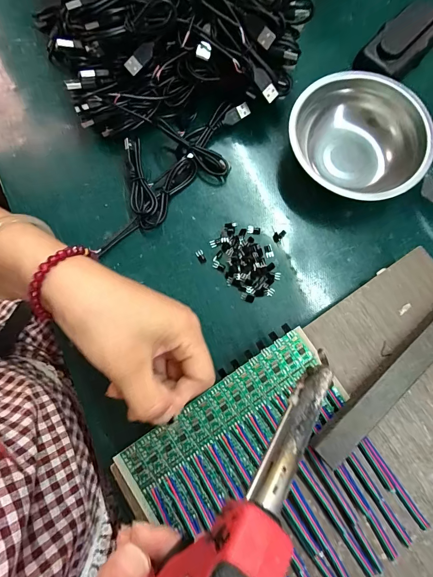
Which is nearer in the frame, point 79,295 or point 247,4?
point 79,295

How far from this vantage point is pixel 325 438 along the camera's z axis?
22.4cm

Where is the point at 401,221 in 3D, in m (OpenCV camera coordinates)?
(0.178, -0.065, 0.311)

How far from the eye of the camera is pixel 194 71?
12.40 inches

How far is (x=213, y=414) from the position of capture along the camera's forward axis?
24.3cm

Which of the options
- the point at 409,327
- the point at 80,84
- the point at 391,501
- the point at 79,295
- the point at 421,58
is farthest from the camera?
the point at 421,58

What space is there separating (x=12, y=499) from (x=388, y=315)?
0.938ft

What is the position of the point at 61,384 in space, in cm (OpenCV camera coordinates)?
(-16.1, 10.0, 34.6)

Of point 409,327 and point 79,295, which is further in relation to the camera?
point 409,327

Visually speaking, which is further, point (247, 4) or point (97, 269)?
point (247, 4)

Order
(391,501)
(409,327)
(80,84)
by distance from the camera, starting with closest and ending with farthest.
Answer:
(391,501)
(409,327)
(80,84)

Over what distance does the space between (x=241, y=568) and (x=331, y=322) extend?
0.579ft

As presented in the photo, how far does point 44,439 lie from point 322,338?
0.769ft

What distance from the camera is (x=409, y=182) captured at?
0.915 feet

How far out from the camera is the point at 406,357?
0.775ft

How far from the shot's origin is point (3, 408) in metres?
0.257

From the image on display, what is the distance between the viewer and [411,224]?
1.016 feet

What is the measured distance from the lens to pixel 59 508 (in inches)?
9.72

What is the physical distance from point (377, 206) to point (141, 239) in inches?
9.21

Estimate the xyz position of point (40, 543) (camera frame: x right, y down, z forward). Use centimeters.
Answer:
(-11.9, 17.2, 22.8)

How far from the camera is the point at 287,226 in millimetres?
311

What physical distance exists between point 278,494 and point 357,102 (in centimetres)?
33.0

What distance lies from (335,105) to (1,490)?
40.0cm
